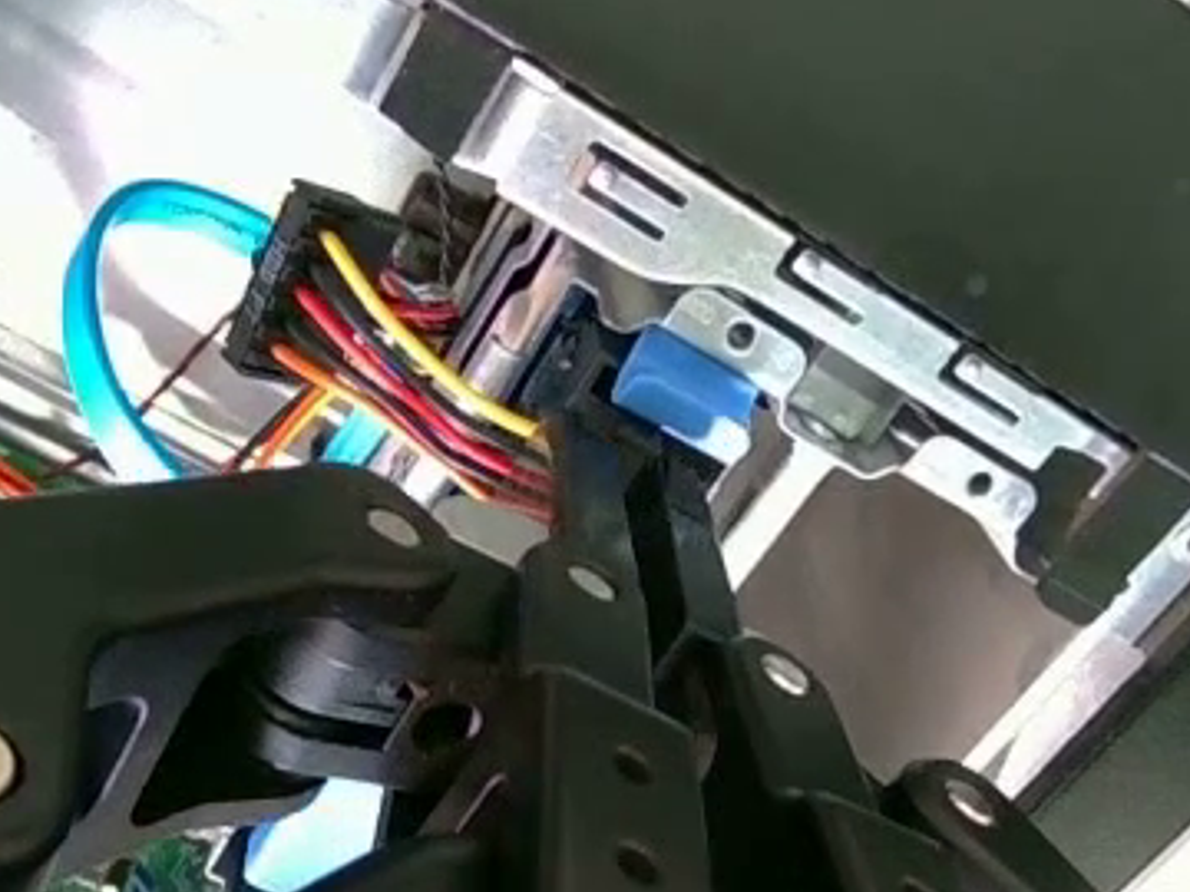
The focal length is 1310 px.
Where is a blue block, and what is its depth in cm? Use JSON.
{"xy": [669, 384], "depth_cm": 15.1}
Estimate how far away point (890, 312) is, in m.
0.138
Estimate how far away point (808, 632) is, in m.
0.280
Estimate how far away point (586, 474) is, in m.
0.145
